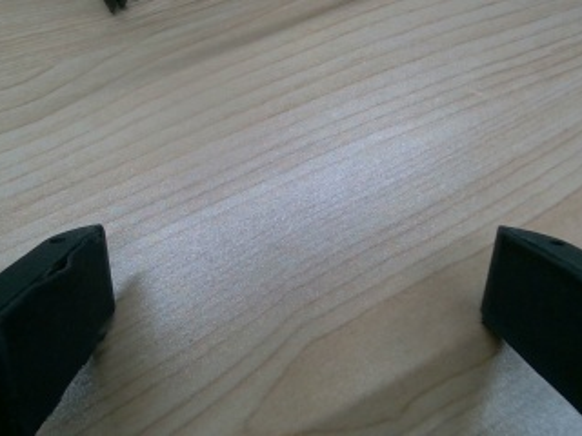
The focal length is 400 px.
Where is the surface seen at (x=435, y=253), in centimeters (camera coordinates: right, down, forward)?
(3.8, 0.9, 10.8)

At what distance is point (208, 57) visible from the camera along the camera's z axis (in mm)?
135

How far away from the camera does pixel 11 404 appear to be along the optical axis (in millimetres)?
55

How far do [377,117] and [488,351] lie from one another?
7.3 cm

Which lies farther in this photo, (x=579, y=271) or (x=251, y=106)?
(x=251, y=106)

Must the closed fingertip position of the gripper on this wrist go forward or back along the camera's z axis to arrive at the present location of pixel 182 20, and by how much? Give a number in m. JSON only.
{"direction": "forward", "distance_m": 0.029}

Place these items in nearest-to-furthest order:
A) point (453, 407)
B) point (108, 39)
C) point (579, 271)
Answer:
1. point (579, 271)
2. point (453, 407)
3. point (108, 39)

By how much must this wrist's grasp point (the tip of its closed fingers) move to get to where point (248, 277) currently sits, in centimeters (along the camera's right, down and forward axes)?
(-1.1, 0.8, -1.3)

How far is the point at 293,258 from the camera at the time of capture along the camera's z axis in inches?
4.10

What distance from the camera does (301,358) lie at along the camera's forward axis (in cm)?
9.3

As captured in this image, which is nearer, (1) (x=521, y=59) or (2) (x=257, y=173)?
(2) (x=257, y=173)

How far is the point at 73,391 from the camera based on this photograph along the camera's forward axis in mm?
85

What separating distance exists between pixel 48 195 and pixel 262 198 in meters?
0.061

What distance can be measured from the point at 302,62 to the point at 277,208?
0.058 meters

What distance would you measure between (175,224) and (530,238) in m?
0.082

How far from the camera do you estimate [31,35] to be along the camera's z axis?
135 millimetres

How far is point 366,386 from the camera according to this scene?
9.2 cm

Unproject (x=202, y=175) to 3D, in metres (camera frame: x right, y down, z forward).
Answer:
(-0.026, -0.012, 0.113)

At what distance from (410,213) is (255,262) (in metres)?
0.045

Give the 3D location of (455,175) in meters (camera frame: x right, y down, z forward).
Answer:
(0.048, -0.013, 0.120)

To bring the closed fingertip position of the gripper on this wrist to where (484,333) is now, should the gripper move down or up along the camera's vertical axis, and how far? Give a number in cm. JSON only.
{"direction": "down", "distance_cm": 2.1}

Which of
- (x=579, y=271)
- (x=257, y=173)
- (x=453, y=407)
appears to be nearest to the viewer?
(x=579, y=271)

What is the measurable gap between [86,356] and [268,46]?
0.114 metres

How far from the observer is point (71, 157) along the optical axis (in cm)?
11.3

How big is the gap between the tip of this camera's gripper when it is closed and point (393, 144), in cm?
4.5

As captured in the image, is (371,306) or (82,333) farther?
(371,306)

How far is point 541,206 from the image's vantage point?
0.118 metres
